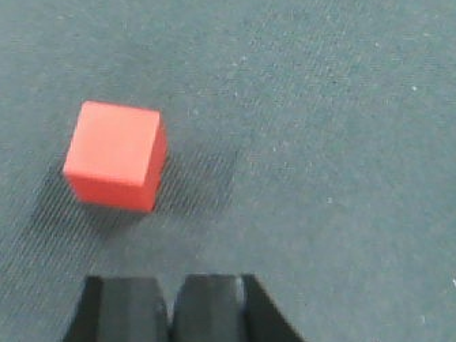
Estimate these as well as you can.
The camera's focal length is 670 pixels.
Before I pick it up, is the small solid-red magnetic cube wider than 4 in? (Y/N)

N

